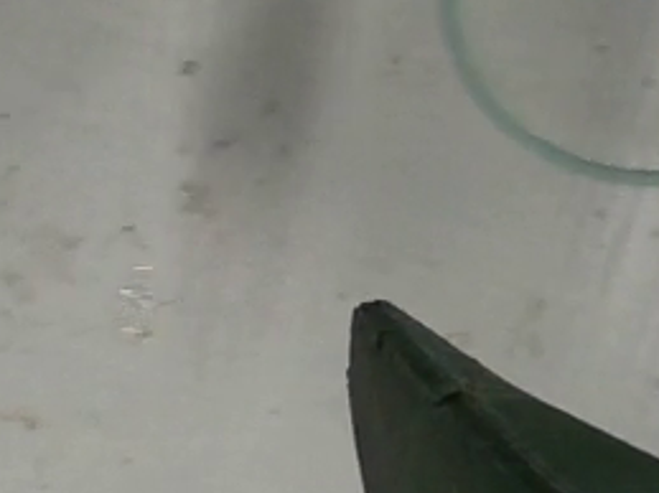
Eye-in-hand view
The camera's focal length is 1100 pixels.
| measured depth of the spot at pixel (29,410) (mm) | 301 |
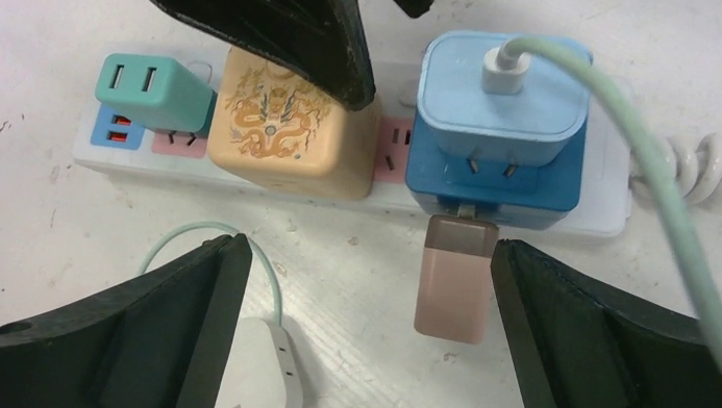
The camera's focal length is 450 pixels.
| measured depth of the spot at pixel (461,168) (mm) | 150 |
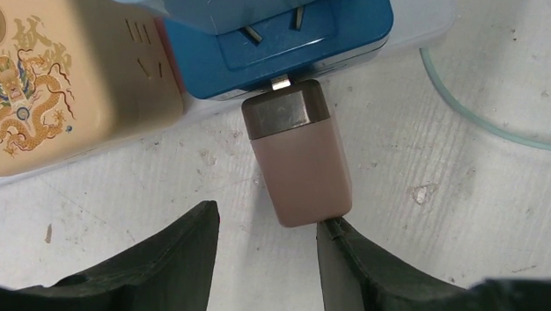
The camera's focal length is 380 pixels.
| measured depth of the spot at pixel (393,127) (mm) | 187 |
